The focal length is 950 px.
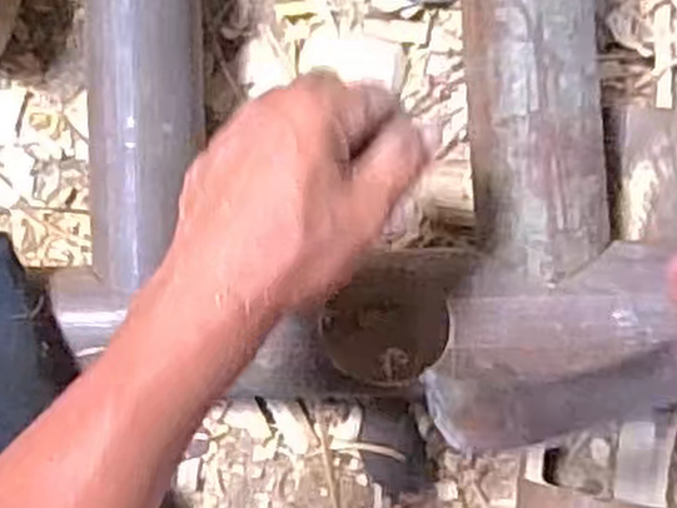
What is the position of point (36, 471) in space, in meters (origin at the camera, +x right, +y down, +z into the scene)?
(-0.102, 0.073, 0.304)

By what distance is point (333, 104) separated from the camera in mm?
378

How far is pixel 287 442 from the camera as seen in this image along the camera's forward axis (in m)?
0.584

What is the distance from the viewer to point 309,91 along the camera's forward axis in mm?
378

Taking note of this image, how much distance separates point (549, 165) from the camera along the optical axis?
48.7cm

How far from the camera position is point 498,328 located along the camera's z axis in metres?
0.481

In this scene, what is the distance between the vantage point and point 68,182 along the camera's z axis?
569mm

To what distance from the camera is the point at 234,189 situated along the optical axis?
36.3cm

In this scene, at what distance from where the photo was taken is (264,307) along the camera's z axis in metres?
0.349

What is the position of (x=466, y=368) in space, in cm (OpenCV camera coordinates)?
(5.7, 5.6, 47.8)

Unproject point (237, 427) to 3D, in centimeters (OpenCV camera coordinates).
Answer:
(-6.6, 10.6, 57.8)

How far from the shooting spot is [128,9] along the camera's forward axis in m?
0.505

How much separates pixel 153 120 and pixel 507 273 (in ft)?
0.653

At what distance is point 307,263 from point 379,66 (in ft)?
0.853

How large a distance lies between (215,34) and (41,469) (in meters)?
0.339
